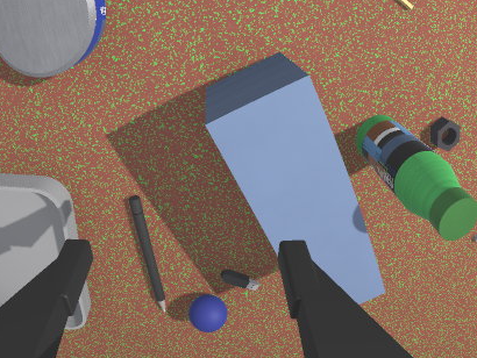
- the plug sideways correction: 3.7 centimeters right.
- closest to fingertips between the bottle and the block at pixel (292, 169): The block.
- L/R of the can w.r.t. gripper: Left.
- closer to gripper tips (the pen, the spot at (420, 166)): The spot at (420, 166).
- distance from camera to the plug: 35.4 centimeters.
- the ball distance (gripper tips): 22.9 centimeters.
